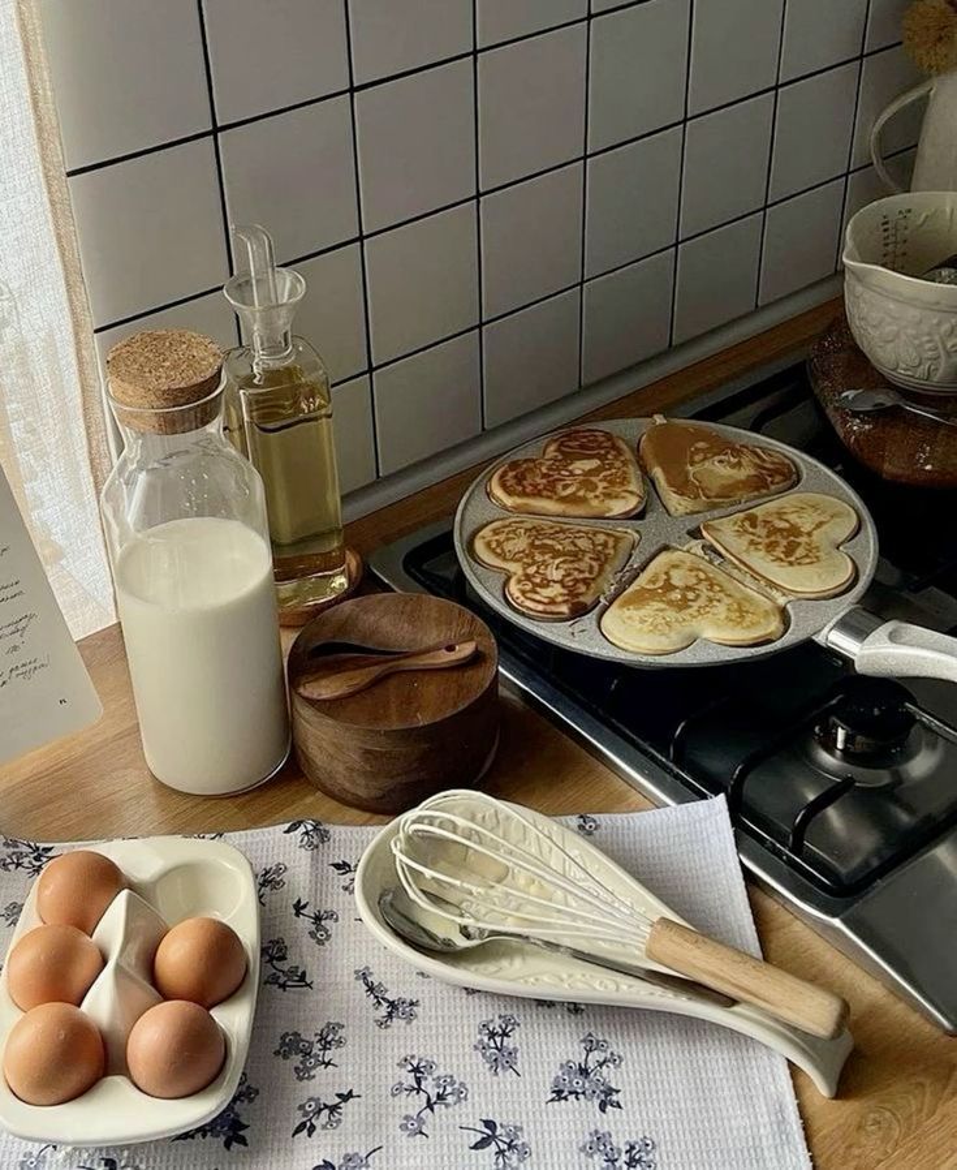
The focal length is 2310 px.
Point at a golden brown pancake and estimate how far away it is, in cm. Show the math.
Pixel: (688, 609)
Edge pixels: (607, 609), (780, 609)
Size in pixels = 780 - 607 = 173 px
Actual size ≈ 9.6 cm
Distance from the camera = focal length · actual size / size in pixels = 2310 · 9.6 / 173 = 128.2 cm
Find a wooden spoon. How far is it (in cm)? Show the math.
Pixel: (378, 670)
Edge pixels: (296, 688), (477, 646)
Size in pixels = √((477 - 296)² + (688 - 646)²) = 186 px
Actual size ≈ 10.0 cm
Distance from the camera = focal length · actual size / size in pixels = 2310 · 10.0 / 186 = 124.2 cm
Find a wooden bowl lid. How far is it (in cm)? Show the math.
Pixel: (399, 635)
Edge pixels: (289, 661), (498, 661)
Size in pixels = 498 - 289 = 209 px
Actual size ≈ 11.3 cm
Distance from the camera = focal length · actual size / size in pixels = 2310 · 11.3 / 209 = 124.9 cm
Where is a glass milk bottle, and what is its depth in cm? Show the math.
Pixel: (190, 572)
Edge pixels: (159, 334), (225, 791)
Size in pixels = √((225 - 159)² + (791 - 334)²) = 462 px
Actual size ≈ 24.0 cm
Distance from the camera = focal length · actual size / size in pixels = 2310 · 24.0 / 462 = 120.0 cm
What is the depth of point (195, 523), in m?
1.213
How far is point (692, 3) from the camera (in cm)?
145.1
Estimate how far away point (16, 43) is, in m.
1.161
